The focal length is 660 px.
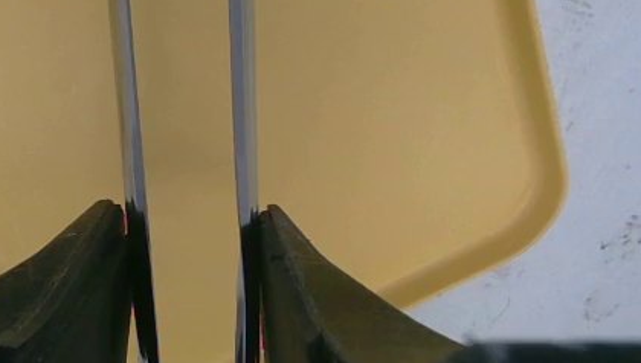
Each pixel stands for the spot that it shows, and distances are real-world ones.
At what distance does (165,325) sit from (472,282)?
0.145 m

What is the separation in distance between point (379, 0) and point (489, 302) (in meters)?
0.174

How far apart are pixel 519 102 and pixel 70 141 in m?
0.173

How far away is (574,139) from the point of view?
0.972ft

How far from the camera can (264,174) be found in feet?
0.836

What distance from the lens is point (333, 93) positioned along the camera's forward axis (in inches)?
9.63

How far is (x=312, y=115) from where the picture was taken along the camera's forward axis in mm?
247

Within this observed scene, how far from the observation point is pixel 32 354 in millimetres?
66

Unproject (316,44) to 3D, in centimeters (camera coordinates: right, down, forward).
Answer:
(-0.2, -4.8, 23.1)

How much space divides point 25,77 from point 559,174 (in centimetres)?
21.6

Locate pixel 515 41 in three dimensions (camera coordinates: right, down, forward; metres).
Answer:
(0.070, -0.052, 0.255)

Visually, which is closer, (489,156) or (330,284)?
(330,284)

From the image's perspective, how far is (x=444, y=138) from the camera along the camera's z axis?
272mm

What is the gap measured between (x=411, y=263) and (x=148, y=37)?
0.517ft

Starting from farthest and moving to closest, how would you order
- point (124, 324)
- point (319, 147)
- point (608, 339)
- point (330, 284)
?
point (608, 339)
point (319, 147)
point (124, 324)
point (330, 284)

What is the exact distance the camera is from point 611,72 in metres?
0.282

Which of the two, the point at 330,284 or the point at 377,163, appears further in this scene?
the point at 377,163

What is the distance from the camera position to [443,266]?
30.9 centimetres

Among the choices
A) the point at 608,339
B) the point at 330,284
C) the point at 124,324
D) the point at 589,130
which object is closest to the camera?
the point at 330,284

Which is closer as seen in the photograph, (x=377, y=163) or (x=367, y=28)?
(x=367, y=28)

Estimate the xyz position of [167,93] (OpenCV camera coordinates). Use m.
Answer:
(-0.053, -0.030, 0.223)

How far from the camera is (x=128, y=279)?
0.125 metres

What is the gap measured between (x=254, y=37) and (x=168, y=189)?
67 millimetres
